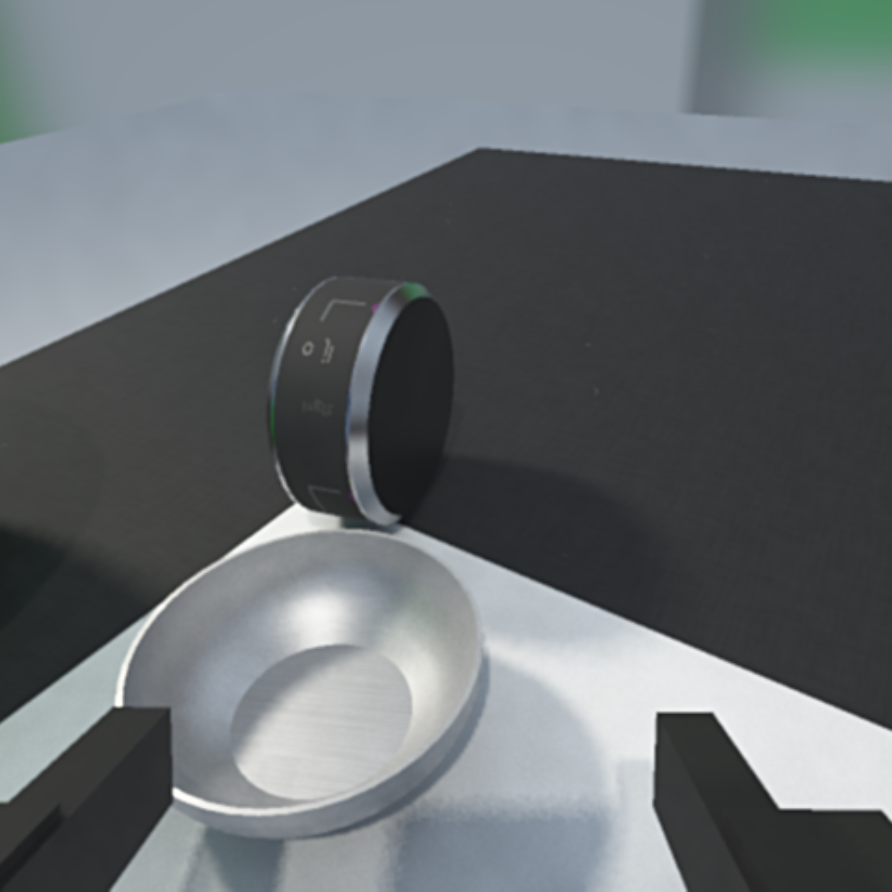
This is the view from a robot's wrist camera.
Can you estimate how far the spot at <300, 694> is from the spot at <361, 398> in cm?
8.7
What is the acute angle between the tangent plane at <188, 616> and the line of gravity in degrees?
13
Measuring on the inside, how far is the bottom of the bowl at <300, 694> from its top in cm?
2.8
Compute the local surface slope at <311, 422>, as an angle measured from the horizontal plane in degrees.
70
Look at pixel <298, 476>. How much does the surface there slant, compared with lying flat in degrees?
83
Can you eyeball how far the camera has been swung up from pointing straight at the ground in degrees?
56
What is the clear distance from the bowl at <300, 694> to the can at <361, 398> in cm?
1.4
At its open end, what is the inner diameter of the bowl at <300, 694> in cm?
8.7
